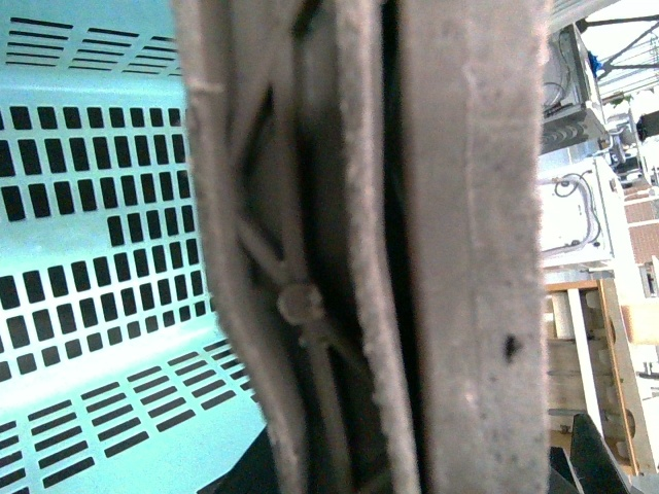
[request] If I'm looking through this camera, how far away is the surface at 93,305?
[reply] ~11.2 inches
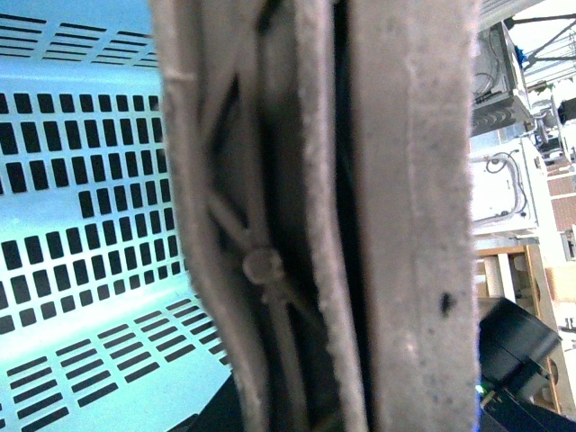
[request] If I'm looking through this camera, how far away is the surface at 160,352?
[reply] ~11.2 inches
